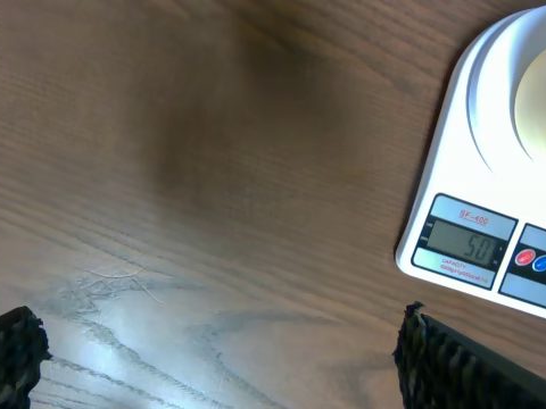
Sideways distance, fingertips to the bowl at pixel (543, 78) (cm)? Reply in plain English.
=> 19.8 cm right, roughly.
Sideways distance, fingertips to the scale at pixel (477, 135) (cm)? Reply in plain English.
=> 17.7 cm right, roughly.
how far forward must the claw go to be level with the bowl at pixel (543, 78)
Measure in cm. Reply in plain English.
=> The bowl at pixel (543, 78) is 16.8 cm ahead.
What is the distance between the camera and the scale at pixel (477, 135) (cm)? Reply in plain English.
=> It's 25.5 cm away.
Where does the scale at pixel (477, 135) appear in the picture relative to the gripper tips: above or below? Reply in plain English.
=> The scale at pixel (477, 135) appears above the gripper tips in the picture.
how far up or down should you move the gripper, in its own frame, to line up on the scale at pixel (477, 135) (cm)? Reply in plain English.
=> Nudge it 0.3 cm up.
